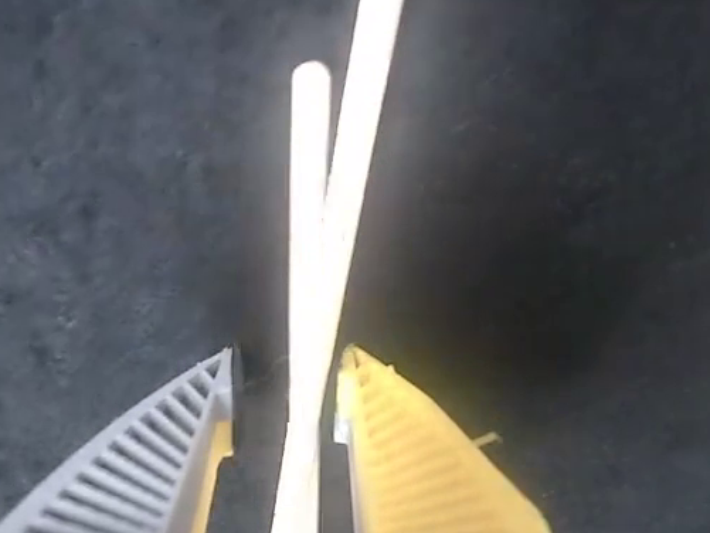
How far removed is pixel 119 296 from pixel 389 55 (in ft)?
0.200

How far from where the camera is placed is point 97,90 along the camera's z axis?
97 mm

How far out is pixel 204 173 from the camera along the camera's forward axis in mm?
103

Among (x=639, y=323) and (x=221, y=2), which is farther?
(x=639, y=323)

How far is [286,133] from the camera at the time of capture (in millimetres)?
102

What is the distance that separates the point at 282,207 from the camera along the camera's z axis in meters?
0.107

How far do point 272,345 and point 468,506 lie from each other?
0.044 m

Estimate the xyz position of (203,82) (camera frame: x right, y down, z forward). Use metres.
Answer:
(-0.023, -0.028, 0.096)

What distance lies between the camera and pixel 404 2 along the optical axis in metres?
0.096

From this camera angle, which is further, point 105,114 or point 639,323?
point 639,323

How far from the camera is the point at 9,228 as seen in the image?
107mm

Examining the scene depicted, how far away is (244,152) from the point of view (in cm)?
10.2

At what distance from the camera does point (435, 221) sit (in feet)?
0.364

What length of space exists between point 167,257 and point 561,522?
3.83 inches

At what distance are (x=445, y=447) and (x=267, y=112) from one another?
0.059m

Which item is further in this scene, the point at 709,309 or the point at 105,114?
the point at 709,309

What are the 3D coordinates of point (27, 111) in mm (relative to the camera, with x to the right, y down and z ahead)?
(-52, -24, 99)

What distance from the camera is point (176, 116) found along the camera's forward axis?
9.9cm

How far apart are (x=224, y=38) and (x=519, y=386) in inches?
3.20

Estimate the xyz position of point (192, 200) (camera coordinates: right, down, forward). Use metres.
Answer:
(-0.027, -0.011, 0.104)

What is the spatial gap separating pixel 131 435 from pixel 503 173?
0.073 m
